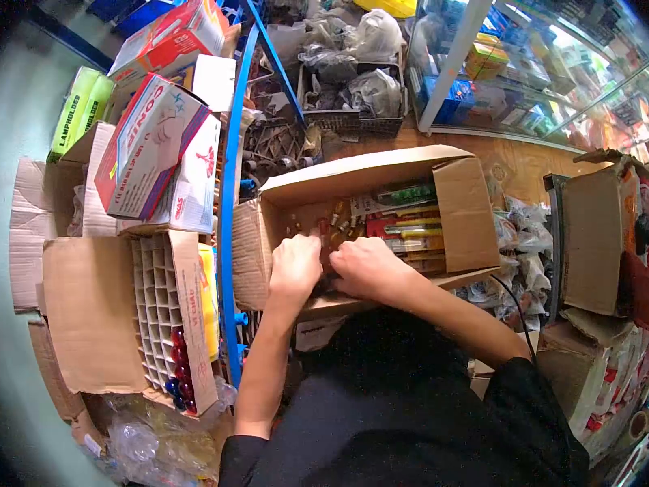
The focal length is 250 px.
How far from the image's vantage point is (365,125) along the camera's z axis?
94.7 cm

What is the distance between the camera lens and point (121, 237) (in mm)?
275

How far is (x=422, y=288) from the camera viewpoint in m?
0.292

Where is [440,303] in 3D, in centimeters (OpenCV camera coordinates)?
(14.5, 7.5, 28.2)

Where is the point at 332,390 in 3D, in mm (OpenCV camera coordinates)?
(14, 275, 407)

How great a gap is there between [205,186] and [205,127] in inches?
3.63

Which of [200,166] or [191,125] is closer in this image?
[191,125]

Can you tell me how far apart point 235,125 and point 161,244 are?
0.764 ft

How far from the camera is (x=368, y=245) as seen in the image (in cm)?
34.3

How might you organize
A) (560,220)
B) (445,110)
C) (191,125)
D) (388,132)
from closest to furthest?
(191,125), (560,220), (445,110), (388,132)

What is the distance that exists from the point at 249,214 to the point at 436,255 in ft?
1.096

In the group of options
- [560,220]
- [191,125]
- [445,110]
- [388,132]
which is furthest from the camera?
[388,132]

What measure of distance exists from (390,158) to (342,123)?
67.5 centimetres

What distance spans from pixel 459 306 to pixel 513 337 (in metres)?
0.117

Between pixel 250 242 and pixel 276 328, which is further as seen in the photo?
pixel 250 242

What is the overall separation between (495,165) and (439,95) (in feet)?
1.779

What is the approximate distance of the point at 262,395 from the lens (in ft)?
0.946

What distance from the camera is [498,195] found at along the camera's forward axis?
948mm

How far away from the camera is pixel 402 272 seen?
0.306m

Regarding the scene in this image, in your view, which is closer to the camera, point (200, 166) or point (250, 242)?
point (200, 166)

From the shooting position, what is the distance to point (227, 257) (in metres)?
0.370

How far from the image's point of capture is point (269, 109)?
42.08 inches

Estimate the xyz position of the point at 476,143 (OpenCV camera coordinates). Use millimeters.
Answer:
(730, -491, 972)
